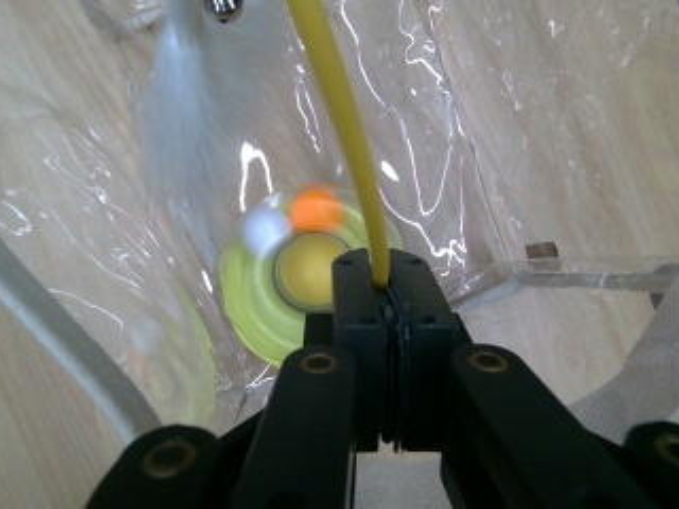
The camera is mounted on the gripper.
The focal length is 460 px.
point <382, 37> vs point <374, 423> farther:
Point <382, 37>
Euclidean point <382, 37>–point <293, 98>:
3 inches
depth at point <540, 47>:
12 inches
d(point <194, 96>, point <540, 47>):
9 inches
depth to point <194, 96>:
11 inches
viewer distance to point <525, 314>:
12 inches
